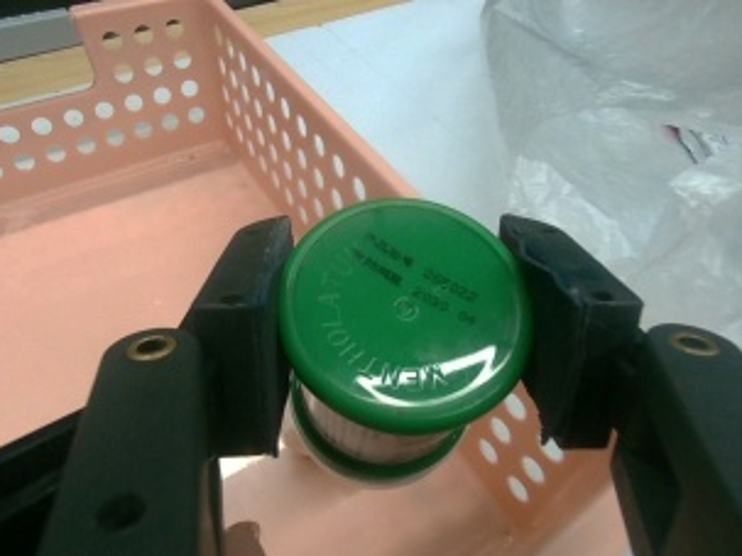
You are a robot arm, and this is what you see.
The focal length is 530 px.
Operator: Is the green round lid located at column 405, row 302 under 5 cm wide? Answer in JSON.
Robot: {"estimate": true}
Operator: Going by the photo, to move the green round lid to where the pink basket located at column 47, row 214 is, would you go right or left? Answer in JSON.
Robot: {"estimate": "left"}
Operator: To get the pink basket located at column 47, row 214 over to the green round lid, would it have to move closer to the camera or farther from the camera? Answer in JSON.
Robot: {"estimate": "closer"}
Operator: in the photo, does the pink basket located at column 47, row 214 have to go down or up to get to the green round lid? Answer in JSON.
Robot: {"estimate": "down"}
